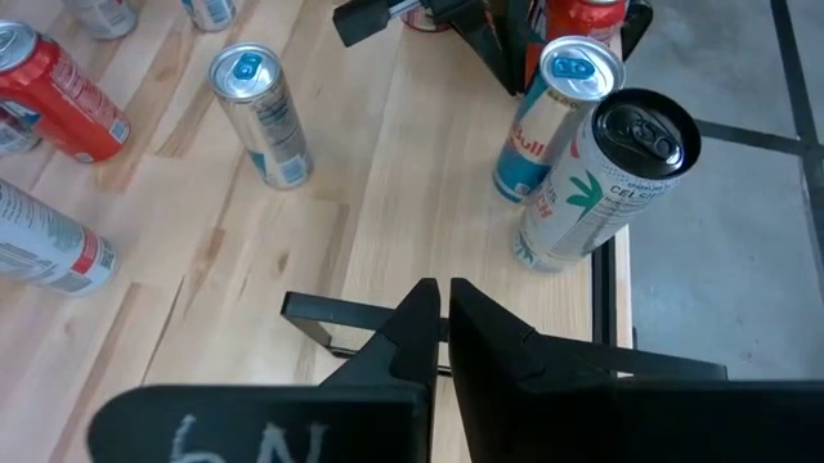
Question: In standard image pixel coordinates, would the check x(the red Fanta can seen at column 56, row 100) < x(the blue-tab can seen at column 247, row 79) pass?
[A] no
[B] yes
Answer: B

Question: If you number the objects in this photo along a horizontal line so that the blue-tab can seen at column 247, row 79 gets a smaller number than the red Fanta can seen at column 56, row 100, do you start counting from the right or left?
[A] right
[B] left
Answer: A

